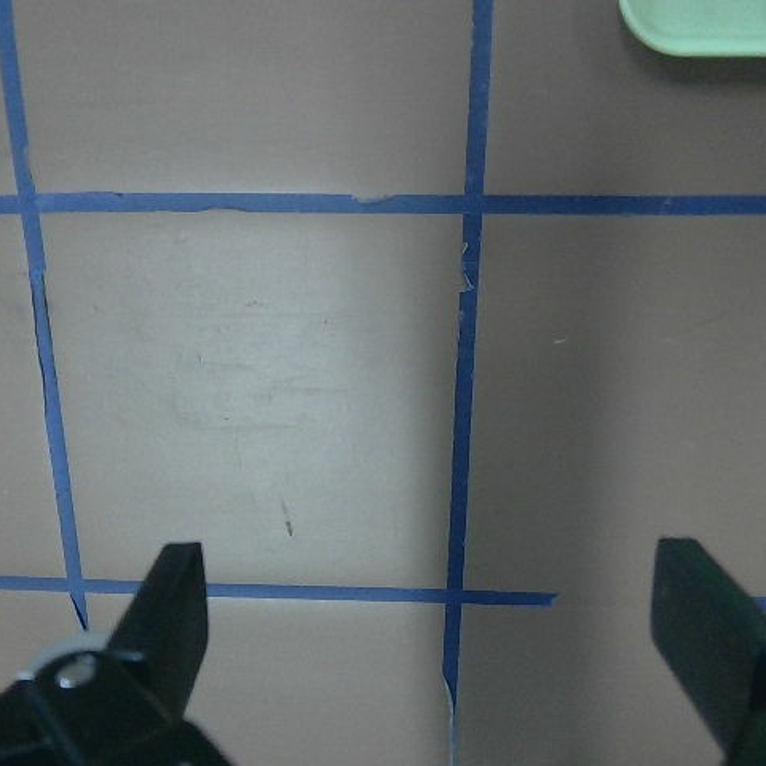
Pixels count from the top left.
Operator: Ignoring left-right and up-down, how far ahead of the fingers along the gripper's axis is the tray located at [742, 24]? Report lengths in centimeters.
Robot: Along where the gripper points, the separation between its tips and the tray located at [742, 24] is 24.6 cm.
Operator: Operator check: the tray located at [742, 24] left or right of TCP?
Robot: Relative to the end effector, the tray located at [742, 24] falls on the right.
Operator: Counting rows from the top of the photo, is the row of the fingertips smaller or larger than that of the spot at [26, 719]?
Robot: The row number is smaller for the fingertips.
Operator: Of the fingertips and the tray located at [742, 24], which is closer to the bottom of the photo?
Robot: The fingertips are closer to the bottom edge than the tray located at [742, 24].
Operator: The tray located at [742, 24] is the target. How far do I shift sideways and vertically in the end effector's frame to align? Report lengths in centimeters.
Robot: To center the tray located at [742, 24] on the tool axis, the gripper moves 16.3 cm right and 16.6 cm up.
